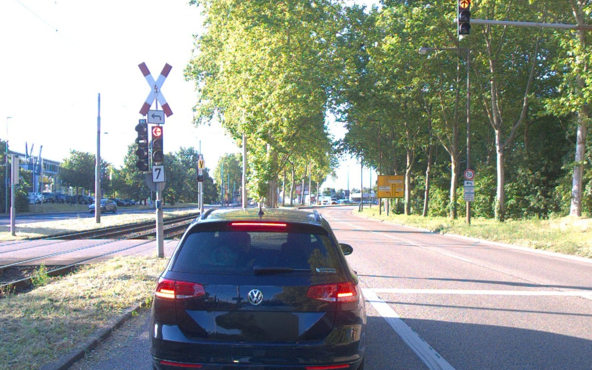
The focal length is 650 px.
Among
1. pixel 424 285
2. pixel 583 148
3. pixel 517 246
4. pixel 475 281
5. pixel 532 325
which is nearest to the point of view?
pixel 532 325

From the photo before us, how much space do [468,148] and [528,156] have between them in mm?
26664

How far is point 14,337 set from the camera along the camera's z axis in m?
6.74

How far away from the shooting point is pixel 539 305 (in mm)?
10335

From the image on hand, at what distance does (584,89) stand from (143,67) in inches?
864

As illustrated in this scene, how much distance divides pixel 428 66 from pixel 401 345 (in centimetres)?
4335

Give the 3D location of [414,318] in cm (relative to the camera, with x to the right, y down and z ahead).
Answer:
(164, 175, 898)

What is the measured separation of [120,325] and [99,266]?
7.32 meters

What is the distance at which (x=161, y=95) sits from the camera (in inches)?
607

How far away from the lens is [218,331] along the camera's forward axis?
15.3 feet

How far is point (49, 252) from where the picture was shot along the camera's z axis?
767 inches

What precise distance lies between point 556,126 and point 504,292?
44.1 m

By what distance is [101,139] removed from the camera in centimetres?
4251

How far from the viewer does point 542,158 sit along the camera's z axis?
50.4 metres

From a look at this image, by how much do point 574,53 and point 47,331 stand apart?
96.6ft

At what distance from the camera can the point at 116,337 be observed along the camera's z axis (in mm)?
7228

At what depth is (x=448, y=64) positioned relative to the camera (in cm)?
5547

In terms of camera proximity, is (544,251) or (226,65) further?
(226,65)

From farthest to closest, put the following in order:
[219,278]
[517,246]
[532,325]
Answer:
[517,246] > [532,325] > [219,278]

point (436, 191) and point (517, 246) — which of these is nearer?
point (517, 246)

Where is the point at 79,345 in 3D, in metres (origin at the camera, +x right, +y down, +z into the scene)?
(-2.17, 1.53, 6.47)

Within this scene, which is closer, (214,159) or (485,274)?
(485,274)

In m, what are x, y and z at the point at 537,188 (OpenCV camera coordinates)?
(18.71, 0.26, 50.68)
